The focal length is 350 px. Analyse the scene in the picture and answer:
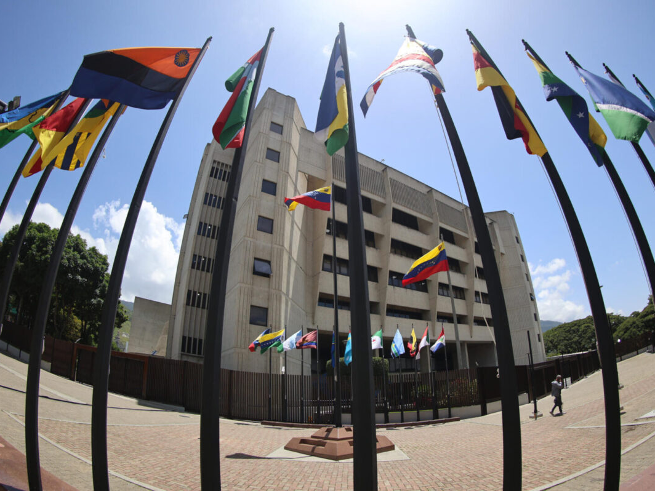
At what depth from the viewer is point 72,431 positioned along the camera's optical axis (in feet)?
25.8

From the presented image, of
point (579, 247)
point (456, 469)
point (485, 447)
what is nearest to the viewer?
point (579, 247)

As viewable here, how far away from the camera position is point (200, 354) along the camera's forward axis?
28.3 m

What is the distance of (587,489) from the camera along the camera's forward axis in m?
5.01

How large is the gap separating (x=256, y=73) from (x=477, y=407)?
733 inches

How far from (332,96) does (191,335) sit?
1077 inches

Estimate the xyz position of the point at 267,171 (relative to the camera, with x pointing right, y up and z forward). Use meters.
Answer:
(-4.83, 5.92, 28.10)

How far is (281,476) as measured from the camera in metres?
6.25

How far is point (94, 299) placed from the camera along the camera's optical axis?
31.3m

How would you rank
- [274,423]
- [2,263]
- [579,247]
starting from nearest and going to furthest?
[579,247], [274,423], [2,263]

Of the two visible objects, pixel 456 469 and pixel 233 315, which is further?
pixel 233 315

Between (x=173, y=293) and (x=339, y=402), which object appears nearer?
(x=339, y=402)

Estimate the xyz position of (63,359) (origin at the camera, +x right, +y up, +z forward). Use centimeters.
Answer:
(-1435, -621, 1899)

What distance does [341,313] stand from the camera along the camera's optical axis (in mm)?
30753

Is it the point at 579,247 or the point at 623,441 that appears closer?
the point at 579,247

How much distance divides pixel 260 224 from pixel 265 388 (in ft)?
42.0

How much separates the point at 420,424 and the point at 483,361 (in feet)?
112

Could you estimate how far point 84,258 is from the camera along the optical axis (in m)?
30.9

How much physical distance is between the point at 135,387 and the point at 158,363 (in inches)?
68.3

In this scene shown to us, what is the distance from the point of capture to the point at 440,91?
469cm

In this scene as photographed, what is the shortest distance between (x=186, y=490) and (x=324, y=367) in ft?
99.7

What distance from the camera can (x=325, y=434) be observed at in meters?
9.03

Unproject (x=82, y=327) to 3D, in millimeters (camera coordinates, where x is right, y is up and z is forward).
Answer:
(-24989, -8367, 35547)
